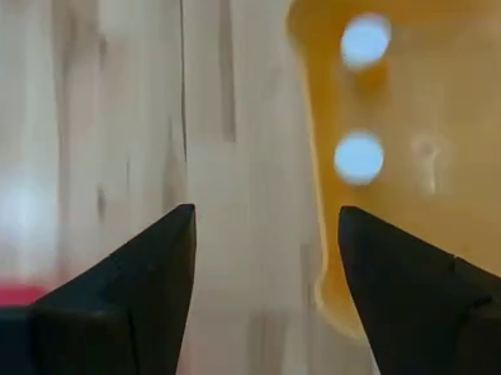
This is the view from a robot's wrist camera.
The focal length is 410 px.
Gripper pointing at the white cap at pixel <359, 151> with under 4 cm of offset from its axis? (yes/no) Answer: No
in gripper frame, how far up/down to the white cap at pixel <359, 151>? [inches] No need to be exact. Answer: 1 in down
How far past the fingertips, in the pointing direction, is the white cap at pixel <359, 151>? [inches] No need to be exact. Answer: 5 in
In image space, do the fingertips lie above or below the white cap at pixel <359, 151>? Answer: Below
